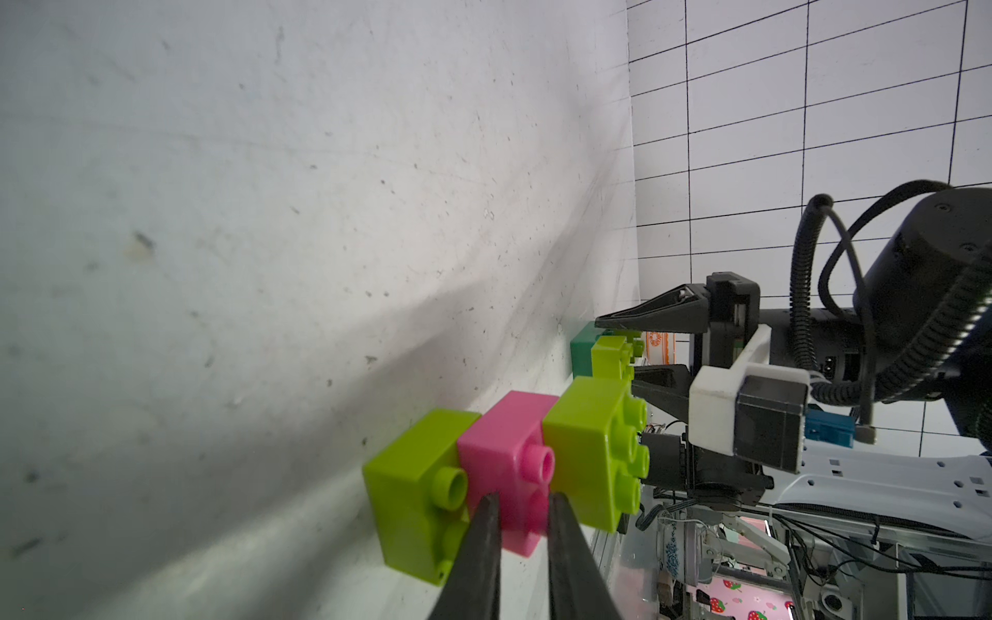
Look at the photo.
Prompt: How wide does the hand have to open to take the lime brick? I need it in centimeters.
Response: 2.7 centimeters

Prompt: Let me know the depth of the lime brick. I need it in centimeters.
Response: 8.5 centimeters

